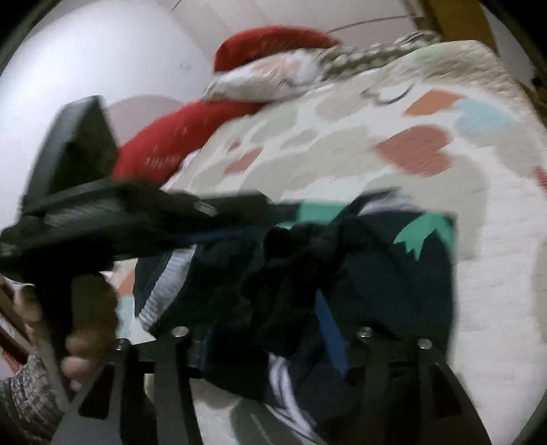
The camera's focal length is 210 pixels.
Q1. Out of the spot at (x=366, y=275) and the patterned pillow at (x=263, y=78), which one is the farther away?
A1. The patterned pillow at (x=263, y=78) is the more distant one.

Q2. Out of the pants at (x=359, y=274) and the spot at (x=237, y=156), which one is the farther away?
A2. The spot at (x=237, y=156) is the more distant one.

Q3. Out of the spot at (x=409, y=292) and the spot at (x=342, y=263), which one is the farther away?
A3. The spot at (x=342, y=263) is the more distant one.

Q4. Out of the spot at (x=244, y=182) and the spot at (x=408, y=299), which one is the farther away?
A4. The spot at (x=244, y=182) is the more distant one.

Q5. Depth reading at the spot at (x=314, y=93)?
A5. It's roughly 46.7 cm from the lens.

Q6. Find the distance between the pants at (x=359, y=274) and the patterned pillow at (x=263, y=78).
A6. It's about 68.9 cm.

